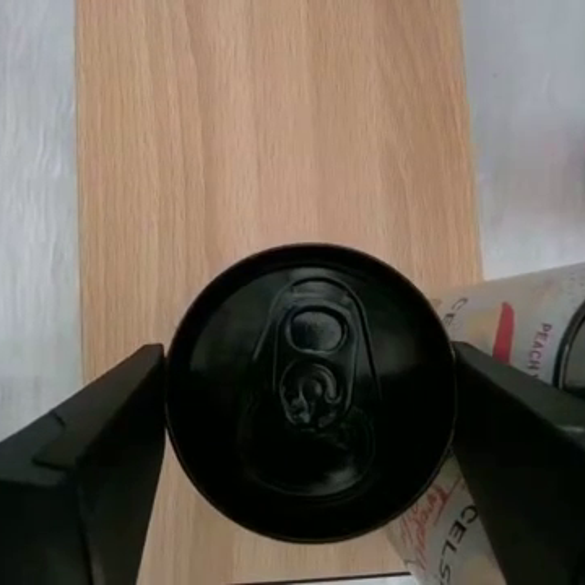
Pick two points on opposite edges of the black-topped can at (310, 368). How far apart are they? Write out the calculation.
Real size ≈ 5.4 cm
Opposite edges: (310, 246), (310, 541)
Size in pixels = 541 − 246 = 295 px
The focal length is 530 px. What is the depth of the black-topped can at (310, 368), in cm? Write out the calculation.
Distance from the camera = focal length × real size ÷ size in pixels = 530 × 5.4 ÷ 295 = 9.7 cm
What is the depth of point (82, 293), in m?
0.250
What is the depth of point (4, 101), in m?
0.299
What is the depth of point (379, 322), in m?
0.100
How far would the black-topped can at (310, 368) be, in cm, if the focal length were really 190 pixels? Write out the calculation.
Distance from the camera = focal length × real size ÷ size in pixels = 190 × 5.4 ÷ 295 = 3.5 cm
